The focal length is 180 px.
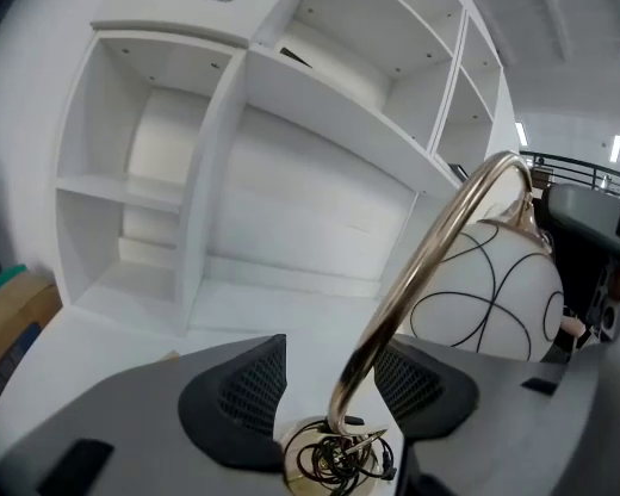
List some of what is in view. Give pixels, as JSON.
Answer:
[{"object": "matte white globe shade", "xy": [493, 295]}]

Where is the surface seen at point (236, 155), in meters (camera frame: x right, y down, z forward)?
(-0.197, -0.241, 0.433)

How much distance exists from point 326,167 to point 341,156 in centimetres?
6.3

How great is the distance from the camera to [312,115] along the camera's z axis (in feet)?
1.161

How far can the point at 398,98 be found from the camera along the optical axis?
41.8 centimetres

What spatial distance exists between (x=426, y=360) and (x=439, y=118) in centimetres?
49.4

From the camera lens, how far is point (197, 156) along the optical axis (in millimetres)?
216

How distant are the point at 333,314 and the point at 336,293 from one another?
0.459 feet

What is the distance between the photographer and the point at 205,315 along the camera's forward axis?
381 mm

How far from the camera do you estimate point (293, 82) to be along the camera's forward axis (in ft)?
0.796

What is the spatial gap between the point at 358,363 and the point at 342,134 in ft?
1.579

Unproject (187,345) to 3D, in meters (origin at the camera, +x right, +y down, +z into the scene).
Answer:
(-0.238, 0.184, 0.292)

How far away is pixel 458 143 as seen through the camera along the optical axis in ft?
1.538

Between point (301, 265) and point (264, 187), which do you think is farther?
point (301, 265)

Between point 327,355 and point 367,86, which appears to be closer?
point 327,355

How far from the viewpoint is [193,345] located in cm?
29.8

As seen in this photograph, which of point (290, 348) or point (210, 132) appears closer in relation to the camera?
point (210, 132)

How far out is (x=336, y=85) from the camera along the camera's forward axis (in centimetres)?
22.5
